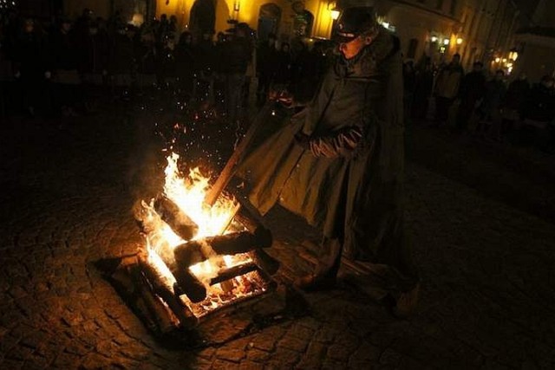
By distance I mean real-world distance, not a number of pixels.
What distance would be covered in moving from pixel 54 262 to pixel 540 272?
5885mm

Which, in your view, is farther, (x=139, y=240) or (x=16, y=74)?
(x=16, y=74)

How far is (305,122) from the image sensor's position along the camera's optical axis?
4070 millimetres

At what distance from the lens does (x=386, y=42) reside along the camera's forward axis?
355cm

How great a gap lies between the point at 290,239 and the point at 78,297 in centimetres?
259

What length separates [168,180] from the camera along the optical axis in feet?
16.3

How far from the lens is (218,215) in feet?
14.5

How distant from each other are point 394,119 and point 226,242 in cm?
179

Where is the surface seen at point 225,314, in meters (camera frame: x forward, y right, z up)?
(3.87, -0.45, -1.13)

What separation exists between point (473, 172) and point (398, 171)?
7633 millimetres

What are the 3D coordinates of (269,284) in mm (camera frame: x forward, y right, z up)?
(4180, -78, -944)

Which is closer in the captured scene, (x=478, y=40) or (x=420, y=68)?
(x=420, y=68)

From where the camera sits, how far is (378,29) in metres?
3.54

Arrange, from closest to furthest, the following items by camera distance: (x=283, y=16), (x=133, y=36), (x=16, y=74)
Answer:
(x=16, y=74) → (x=133, y=36) → (x=283, y=16)

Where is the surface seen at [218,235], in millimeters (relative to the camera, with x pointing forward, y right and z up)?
(4035, -543, -460)

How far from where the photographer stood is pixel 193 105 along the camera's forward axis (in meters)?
11.6

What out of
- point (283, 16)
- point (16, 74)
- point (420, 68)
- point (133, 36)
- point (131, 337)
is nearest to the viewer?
point (131, 337)

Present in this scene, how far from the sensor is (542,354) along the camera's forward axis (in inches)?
164

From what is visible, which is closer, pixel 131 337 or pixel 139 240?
pixel 131 337

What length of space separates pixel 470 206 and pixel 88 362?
6.80 metres

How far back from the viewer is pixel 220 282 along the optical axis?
388 centimetres

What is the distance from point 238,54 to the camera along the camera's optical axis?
1111cm

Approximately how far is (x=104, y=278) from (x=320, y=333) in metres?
2.09
